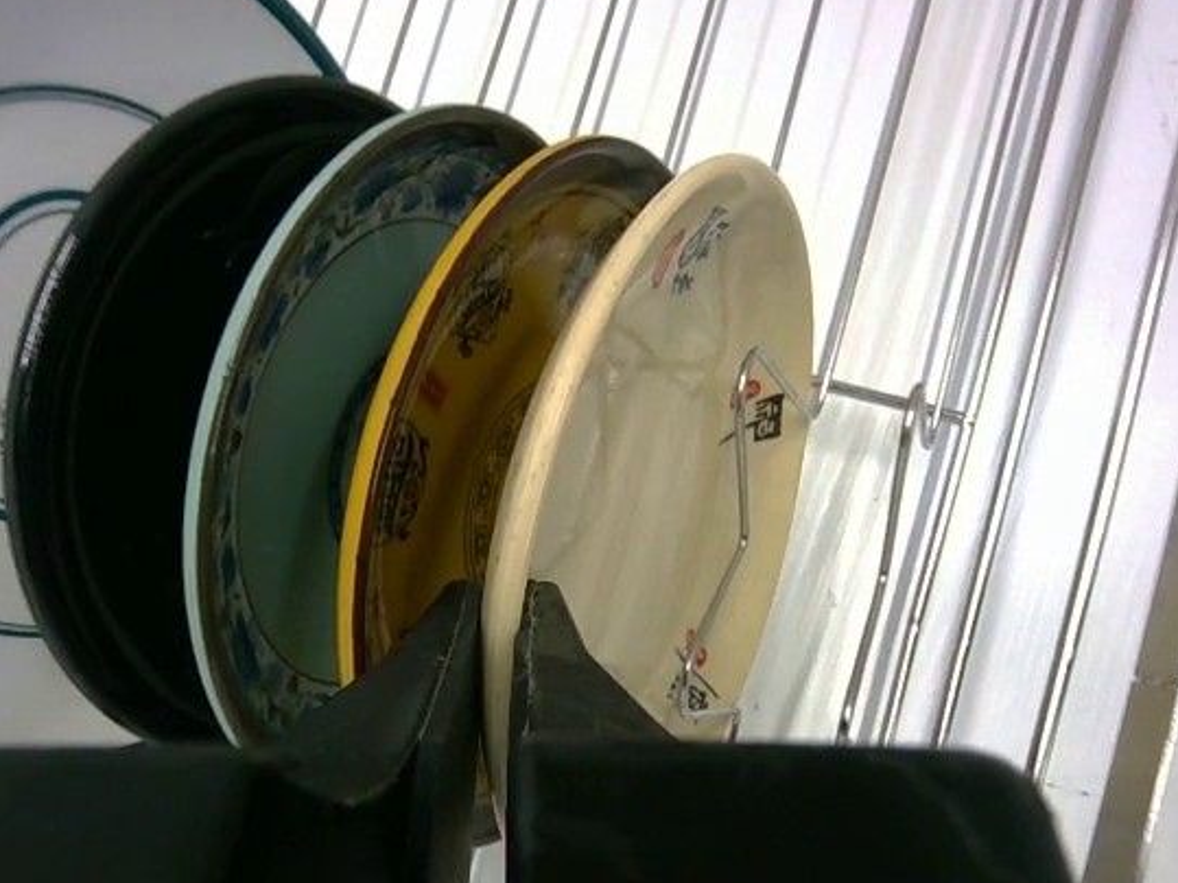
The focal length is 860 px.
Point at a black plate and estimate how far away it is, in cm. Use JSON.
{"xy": [156, 252], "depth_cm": 14.3}
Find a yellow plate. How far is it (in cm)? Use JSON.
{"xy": [495, 300], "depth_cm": 15.3}
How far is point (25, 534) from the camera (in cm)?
13.4
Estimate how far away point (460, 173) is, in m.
0.169
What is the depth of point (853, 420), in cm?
25.6
